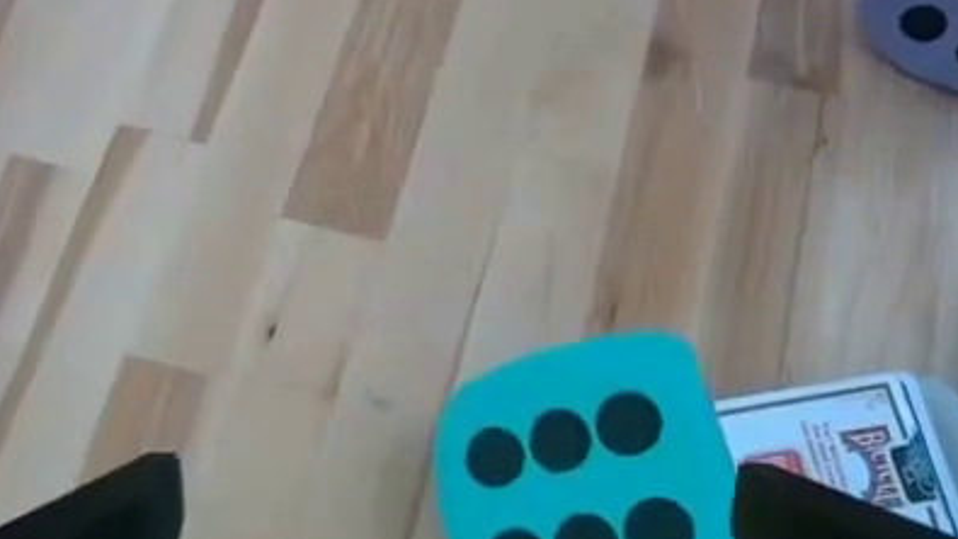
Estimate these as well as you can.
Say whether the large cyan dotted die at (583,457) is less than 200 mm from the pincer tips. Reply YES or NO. YES
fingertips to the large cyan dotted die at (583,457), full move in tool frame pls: right: 42 mm, then down: 44 mm, then forward: 92 mm
